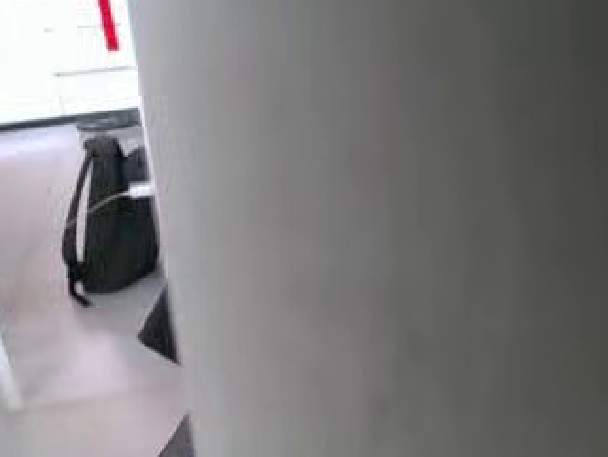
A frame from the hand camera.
From where the picture was taken, the surface at x=174, y=452 is about three inches away.
From the viewpoint of this photo, the surface at x=523, y=340 is two inches away.
The photo places the surface at x=512, y=374 at a depth of two inches.
The photo places the surface at x=471, y=439 at a depth of two inches.
The surface at x=270, y=133 appears at a camera distance of two inches.
Seen from the camera, the surface at x=401, y=46 lies at a depth of two inches.
